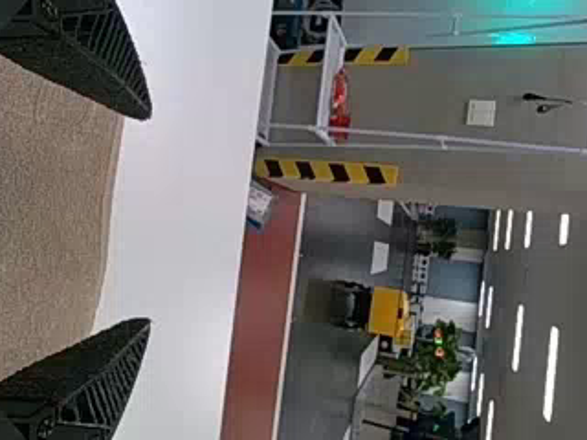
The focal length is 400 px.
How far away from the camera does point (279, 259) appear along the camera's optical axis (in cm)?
284.0

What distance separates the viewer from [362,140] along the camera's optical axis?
2012 millimetres

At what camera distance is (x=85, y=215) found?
266 millimetres

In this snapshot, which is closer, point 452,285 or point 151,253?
point 151,253

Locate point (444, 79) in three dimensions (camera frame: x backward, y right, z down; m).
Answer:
(-1.929, 0.751, -0.696)

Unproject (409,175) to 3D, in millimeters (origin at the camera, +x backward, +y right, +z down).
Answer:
(-1965, 584, -225)

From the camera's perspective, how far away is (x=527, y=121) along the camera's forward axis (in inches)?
69.75

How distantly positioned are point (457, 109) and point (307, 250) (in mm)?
1827

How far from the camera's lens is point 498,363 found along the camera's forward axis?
9160 mm

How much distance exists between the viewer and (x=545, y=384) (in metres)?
5.578

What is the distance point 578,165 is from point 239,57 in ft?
5.912

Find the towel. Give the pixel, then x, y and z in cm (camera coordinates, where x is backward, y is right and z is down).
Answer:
[48,220], at (-24.3, -14.7, 0.1)

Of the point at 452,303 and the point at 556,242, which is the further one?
the point at 452,303

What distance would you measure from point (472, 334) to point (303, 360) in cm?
1184.6

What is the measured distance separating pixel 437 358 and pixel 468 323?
5.830m

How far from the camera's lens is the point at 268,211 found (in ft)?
7.029

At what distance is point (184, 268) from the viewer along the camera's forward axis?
1.343 feet

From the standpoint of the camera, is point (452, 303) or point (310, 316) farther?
point (452, 303)
